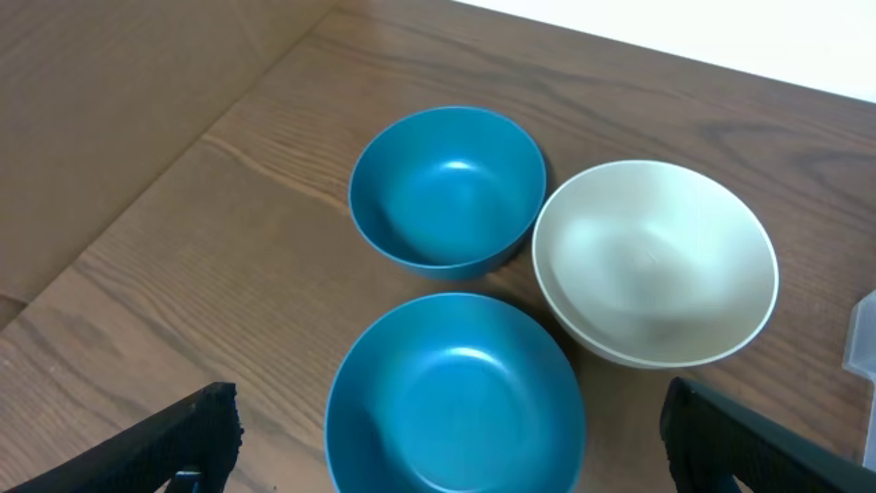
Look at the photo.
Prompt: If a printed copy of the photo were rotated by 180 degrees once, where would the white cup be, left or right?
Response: left

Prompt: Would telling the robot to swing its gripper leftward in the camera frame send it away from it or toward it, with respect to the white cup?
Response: away from it

